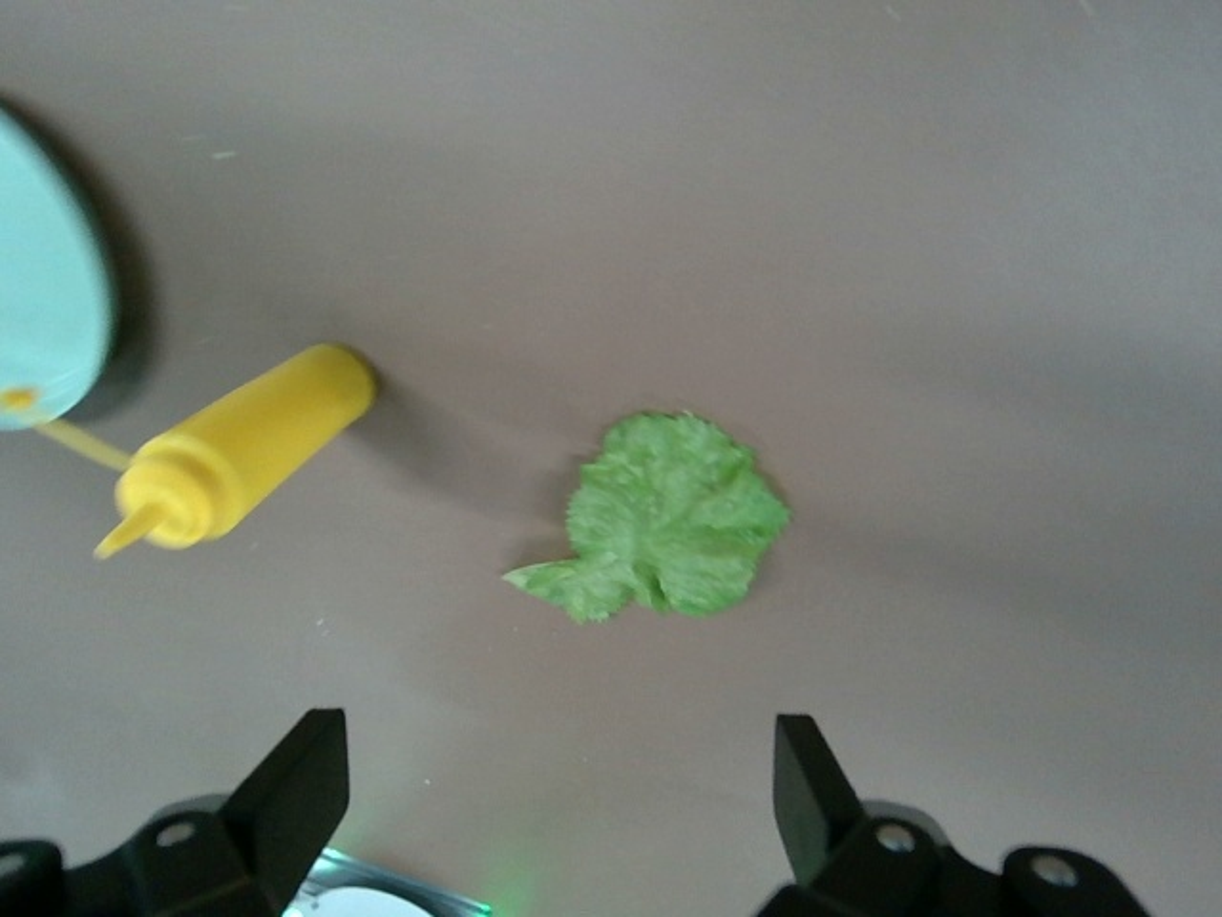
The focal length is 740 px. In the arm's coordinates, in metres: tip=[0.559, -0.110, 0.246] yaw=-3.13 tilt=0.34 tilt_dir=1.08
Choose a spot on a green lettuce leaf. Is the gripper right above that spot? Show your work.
Green lettuce leaf: pixel (676, 516)
Going straight down, the gripper lands at: (668, 385)
Gap right in the picture ~ 0.006 m
Gap up in the picture ~ -0.072 m
Picture right, in the arm's axes = (cos(yaw), sin(yaw)) = (cos(-3.13), sin(-3.13)) = (-1.000, -0.012)
Picture up, in the arm's axes = (-sin(yaw), cos(yaw)) = (0.012, -1.000)
Move = gap right * picture right + gap up * picture up = 0.006 * (-1.000, -0.012) + (-0.072) * (0.012, -1.000) = (-0.007, 0.072) m
New position = tip + move = (0.559, -0.110) + (-0.007, 0.072) = (0.552, -0.038) m
Length of the move = sqrt((-0.007)**2 + 0.072**2) = 0.072 m
Lined up (within 0.02 m)? 0.072 >= 0.02, so no
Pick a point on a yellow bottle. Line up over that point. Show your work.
Yellow bottle: pixel (193, 482)
Going straight down, the gripper lands at: (668, 385)
Gap right in the picture ~ -0.175 m
Gap up in the picture ~ -0.001 m
Picture right, in the arm's axes = (cos(yaw), sin(yaw)) = (cos(-3.13), sin(-3.13)) = (-1.000, -0.012)
Picture up, in the arm's axes = (-sin(yaw), cos(yaw)) = (0.012, -1.000)
Move = gap right * picture right + gap up * picture up = -0.175 * (-1.000, -0.012) + (-0.001) * (0.012, -1.000) = (0.175, 0.003) m
New position = tip + move = (0.559, -0.110) + (0.175, 0.003) = (0.734, -0.107) m
Length of the move = sqrt(0.175**2 + 0.003**2) = 0.175 m
Already lined up (within 0.02 m)? 0.175 >= 0.02, so no
